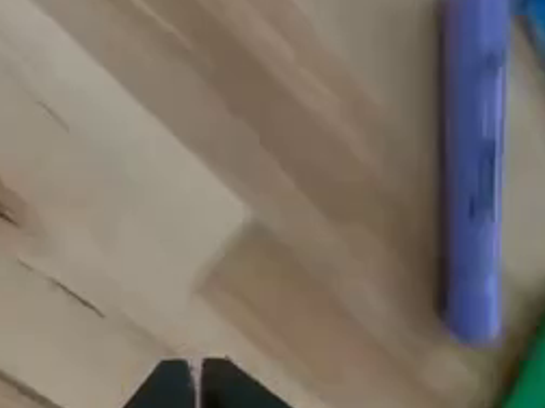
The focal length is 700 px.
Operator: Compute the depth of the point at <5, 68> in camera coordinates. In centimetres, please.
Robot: 19.5 cm
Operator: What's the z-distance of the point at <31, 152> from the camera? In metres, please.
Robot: 0.202 m
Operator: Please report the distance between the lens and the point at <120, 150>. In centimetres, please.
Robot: 21.4 cm
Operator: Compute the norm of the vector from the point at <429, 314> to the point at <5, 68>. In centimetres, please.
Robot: 17.8 cm
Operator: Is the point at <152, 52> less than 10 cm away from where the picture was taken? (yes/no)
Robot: no
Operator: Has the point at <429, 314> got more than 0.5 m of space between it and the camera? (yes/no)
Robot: no
